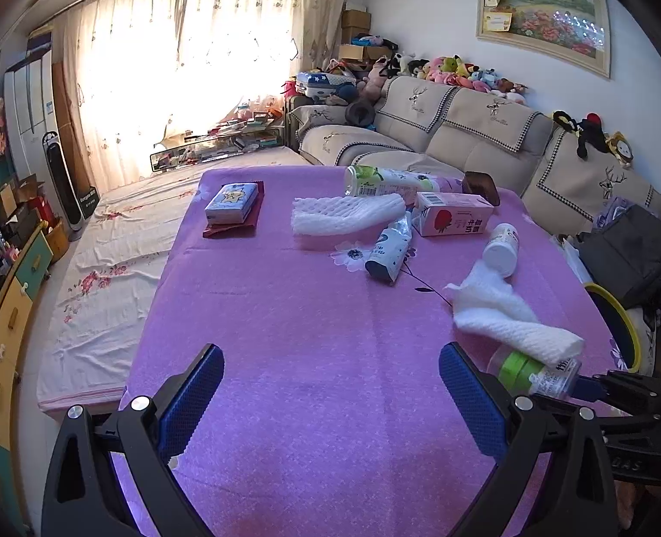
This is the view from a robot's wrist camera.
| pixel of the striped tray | not in frame |
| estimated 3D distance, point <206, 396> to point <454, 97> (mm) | 1898 |
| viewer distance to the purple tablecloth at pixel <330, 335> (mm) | 218 |
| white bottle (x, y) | <501, 249> |
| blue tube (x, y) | <389, 251> |
